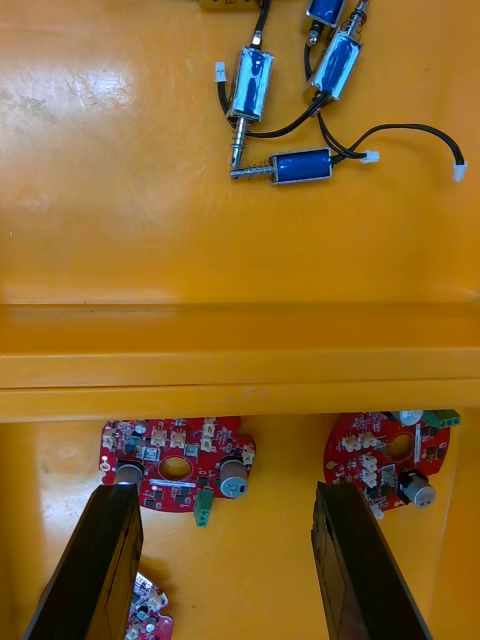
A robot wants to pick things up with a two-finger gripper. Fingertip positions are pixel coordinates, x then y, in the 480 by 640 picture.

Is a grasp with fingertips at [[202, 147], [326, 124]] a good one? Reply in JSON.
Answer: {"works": false, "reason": "blocked"}

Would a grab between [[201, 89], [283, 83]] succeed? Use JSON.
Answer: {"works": true}

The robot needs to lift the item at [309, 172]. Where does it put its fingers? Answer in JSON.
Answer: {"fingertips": [[262, 199], [273, 43]]}

